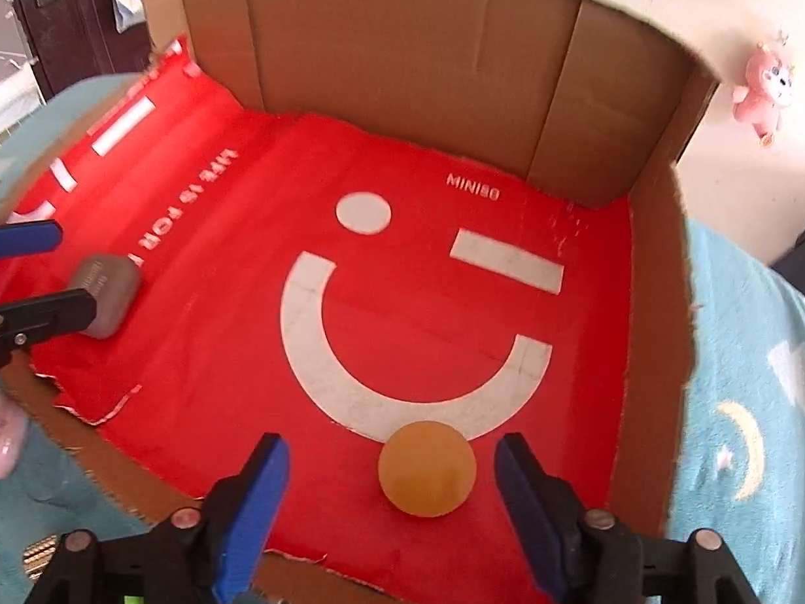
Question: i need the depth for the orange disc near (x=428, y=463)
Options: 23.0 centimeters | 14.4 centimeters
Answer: 14.4 centimeters

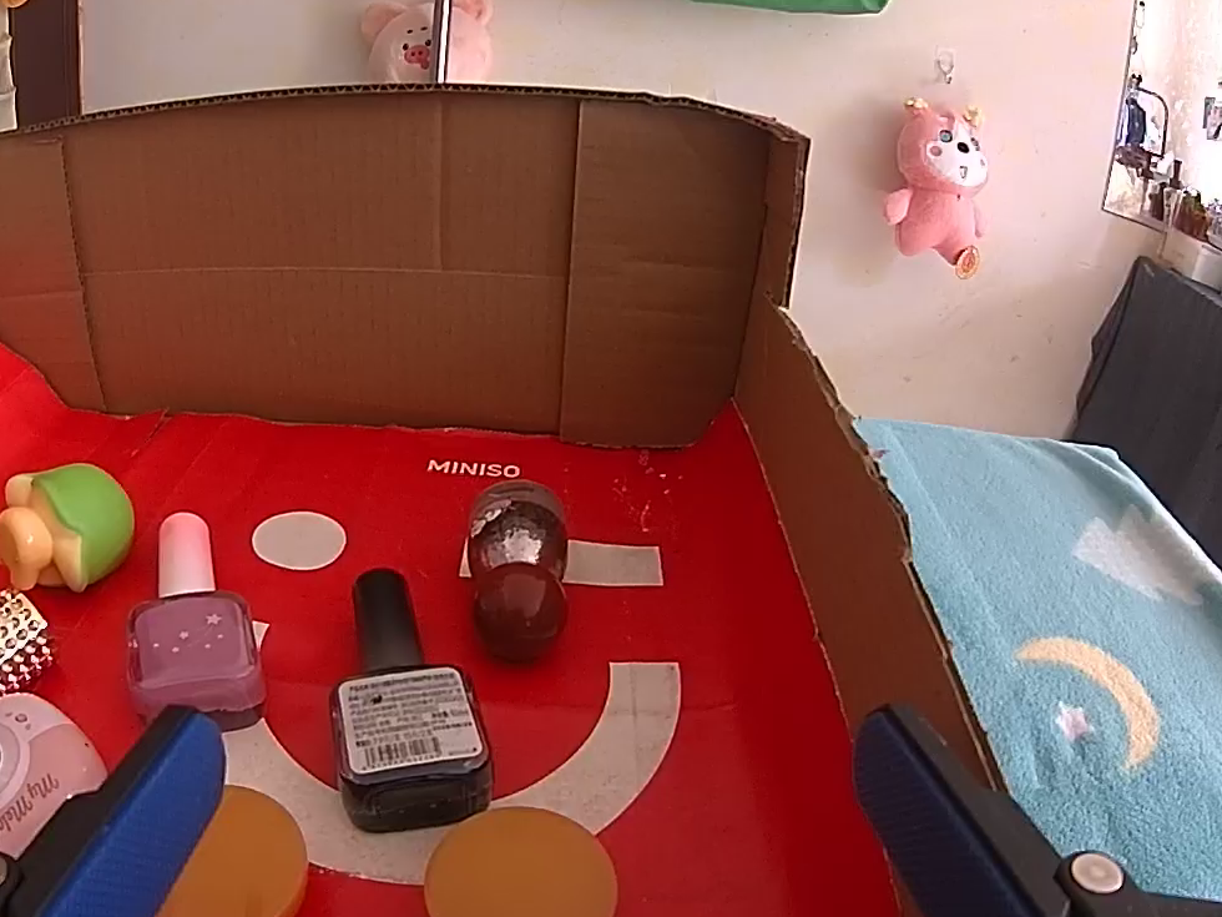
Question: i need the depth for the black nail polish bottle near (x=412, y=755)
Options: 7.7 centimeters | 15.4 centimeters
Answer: 15.4 centimeters

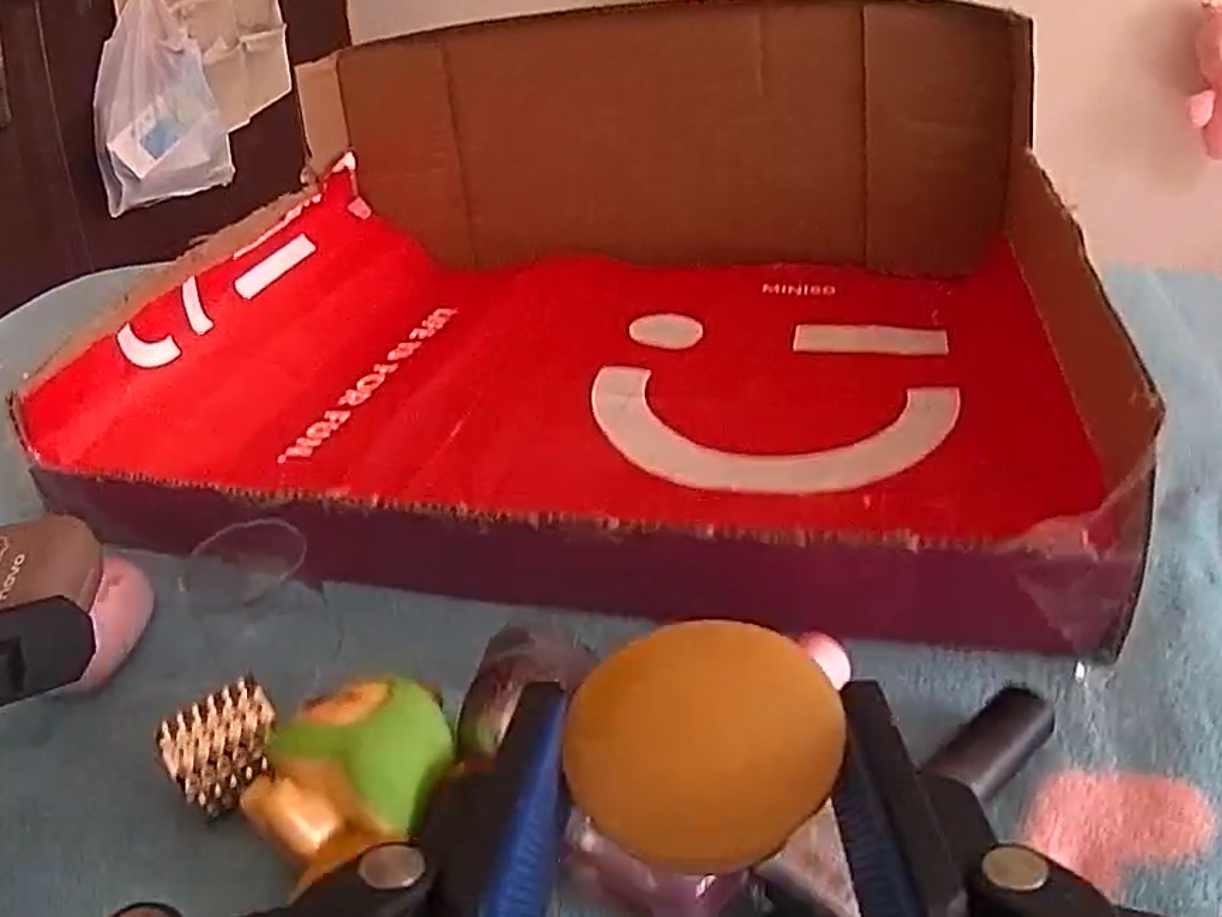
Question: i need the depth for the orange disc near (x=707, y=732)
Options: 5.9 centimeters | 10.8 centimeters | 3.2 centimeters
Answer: 10.8 centimeters

